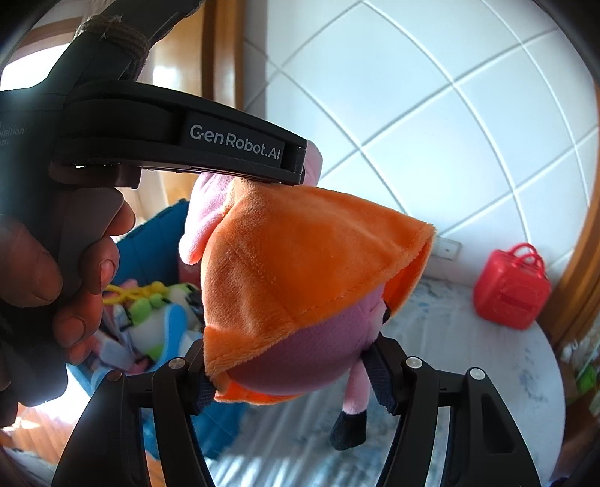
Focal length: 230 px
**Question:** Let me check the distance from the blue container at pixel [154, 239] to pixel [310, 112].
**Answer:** around 66.9 cm

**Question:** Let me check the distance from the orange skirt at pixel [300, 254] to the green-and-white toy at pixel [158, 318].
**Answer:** around 45.4 cm

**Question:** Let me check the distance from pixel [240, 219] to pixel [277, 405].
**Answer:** around 51.1 cm

